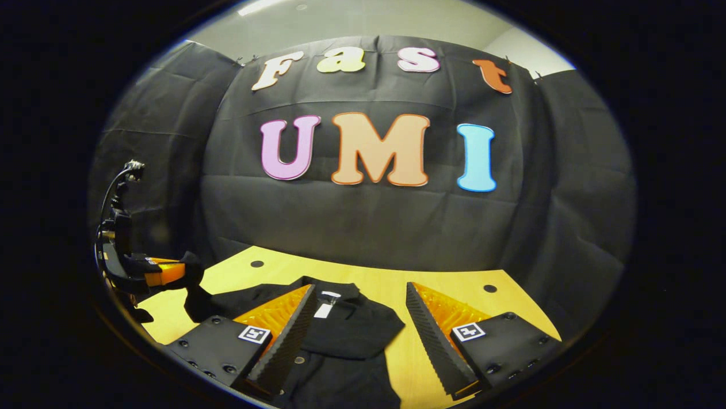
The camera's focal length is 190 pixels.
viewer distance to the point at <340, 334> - 308 millimetres
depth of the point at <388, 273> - 644 millimetres
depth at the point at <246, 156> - 748 millimetres
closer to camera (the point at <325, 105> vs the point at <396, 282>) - the point at <396, 282>
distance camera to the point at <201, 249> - 807 millimetres
